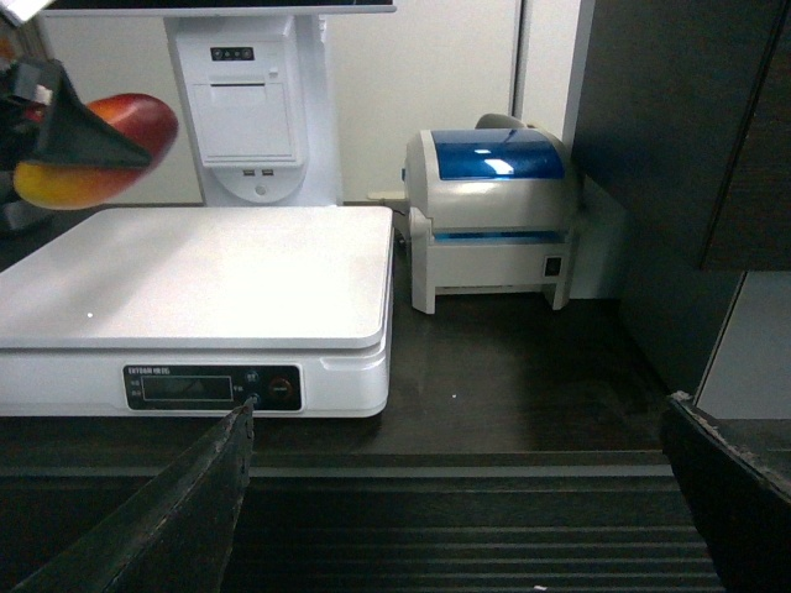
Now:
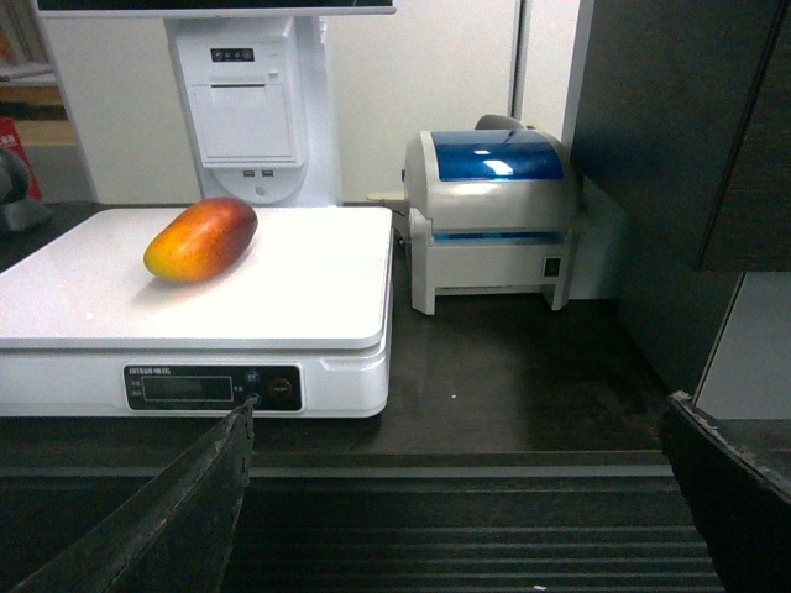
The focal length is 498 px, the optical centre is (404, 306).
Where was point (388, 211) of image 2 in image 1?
[389, 211]
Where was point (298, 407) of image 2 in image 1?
[298, 406]
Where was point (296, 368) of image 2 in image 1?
[295, 368]
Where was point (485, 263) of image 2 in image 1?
[485, 263]
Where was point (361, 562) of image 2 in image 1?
[361, 562]
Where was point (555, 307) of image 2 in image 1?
[556, 306]
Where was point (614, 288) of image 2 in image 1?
[615, 287]
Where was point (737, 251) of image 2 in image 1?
[739, 250]
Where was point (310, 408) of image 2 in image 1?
[310, 408]
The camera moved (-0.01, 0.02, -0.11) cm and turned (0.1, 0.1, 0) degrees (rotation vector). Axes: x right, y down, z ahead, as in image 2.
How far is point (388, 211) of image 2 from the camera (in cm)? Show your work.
In image 1: (389, 211)
Lens distortion: small
Without the rotation = (389, 211) rotated by (-0.1, -0.1, 0) degrees = (388, 212)
Parallax in y = 212 - 211 = 1 px, too small to triangulate
Depth ≈ 58.5 cm
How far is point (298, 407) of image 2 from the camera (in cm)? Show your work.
In image 1: (298, 406)
Lens distortion: small
Without the rotation = (298, 406) rotated by (-0.1, -0.1, 0) degrees = (297, 407)
Parallax in x = 297 - 298 = -1 px, too small to triangulate
Depth ≈ 37.4 cm
